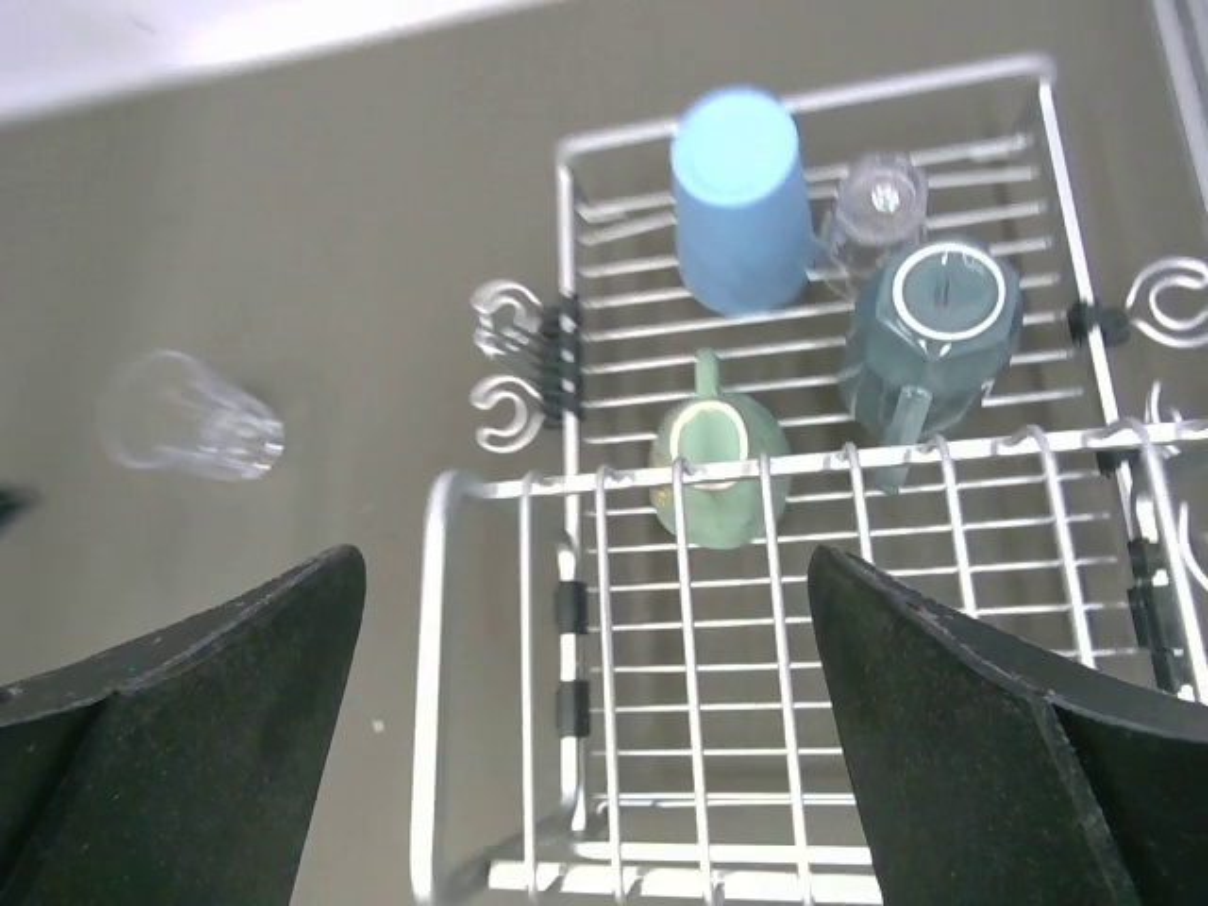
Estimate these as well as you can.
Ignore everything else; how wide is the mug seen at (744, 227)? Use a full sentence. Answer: The span of the mug seen at (744, 227) from edge to edge is 6.7 centimeters.
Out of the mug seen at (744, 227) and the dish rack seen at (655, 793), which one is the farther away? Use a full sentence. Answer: Ranking the mug seen at (744, 227) and the dish rack seen at (655, 793) by depth, the farther comes out as the dish rack.
